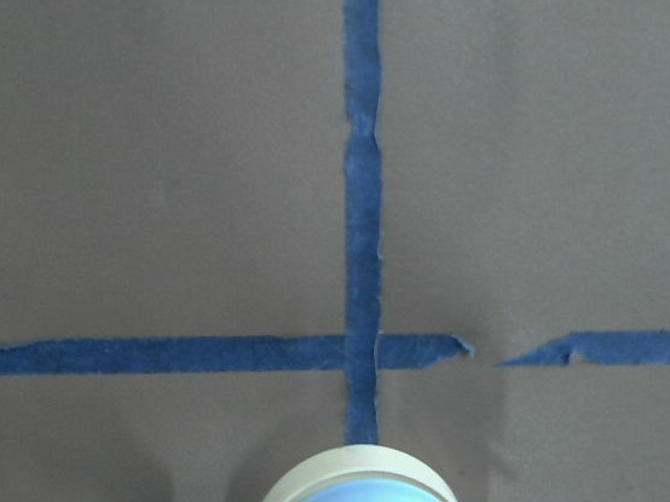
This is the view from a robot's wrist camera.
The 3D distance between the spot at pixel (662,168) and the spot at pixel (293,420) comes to 13 centimetres.
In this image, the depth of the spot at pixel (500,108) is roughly 15 centimetres.
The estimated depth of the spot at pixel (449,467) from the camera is 16 centimetres.
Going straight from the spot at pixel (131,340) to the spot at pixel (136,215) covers 3 centimetres.
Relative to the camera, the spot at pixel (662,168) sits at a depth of 16 centimetres.
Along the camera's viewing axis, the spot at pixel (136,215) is 15 centimetres out.
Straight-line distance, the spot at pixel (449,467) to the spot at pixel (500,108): 10 centimetres.
